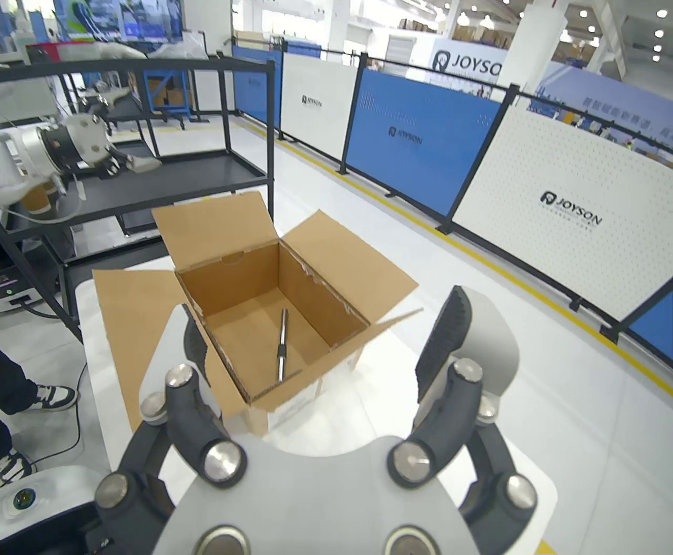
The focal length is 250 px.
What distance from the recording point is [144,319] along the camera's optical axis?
0.35 m

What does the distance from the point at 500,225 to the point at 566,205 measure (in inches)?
17.67

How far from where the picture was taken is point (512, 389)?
1277 millimetres

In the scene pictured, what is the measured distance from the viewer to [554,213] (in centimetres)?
179.8

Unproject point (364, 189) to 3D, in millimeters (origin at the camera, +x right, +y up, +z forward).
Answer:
(338, 914, 2752)

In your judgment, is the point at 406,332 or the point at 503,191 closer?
the point at 406,332

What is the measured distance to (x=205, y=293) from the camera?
1.754ft

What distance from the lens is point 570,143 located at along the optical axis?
1600mm

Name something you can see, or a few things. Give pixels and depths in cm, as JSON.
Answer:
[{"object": "brown cardboard box", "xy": [237, 284], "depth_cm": 58.1}, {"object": "slim silver metal rod", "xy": [282, 345], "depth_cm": 53.8}]

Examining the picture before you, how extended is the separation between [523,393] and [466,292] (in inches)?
63.50

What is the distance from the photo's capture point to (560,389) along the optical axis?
1.33 meters

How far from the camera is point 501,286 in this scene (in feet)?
6.25

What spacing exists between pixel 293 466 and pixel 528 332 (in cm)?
202.6

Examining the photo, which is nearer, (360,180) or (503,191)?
(503,191)

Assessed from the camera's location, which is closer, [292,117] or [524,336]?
[524,336]

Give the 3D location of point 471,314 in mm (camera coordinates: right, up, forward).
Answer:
(48, -14, 87)

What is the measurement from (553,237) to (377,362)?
2.09 m

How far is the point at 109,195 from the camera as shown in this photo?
699 millimetres
